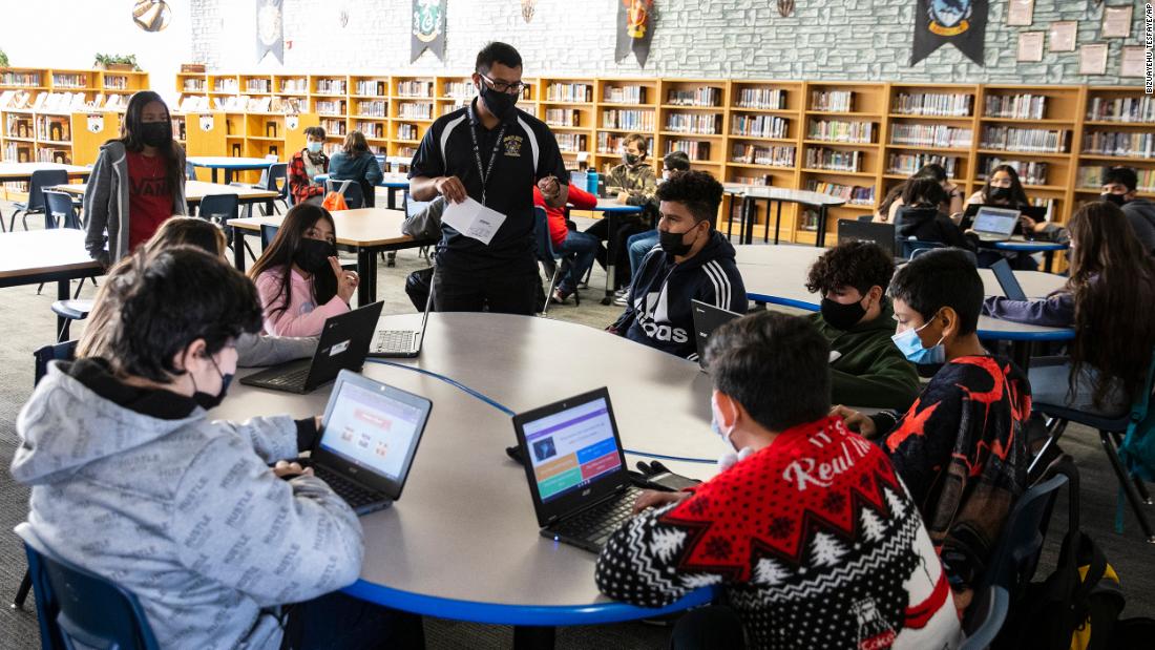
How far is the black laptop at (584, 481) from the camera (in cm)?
164.4
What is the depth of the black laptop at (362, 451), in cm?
170.5
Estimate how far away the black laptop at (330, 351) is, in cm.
235.9
